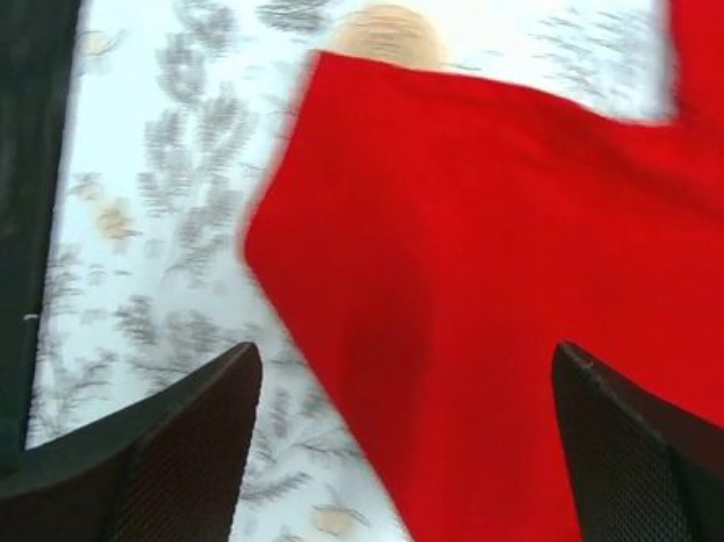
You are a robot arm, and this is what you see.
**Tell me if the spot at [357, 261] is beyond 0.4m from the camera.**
no

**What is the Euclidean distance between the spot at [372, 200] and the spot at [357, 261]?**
approximately 0.021m

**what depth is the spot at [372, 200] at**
approximately 0.220m

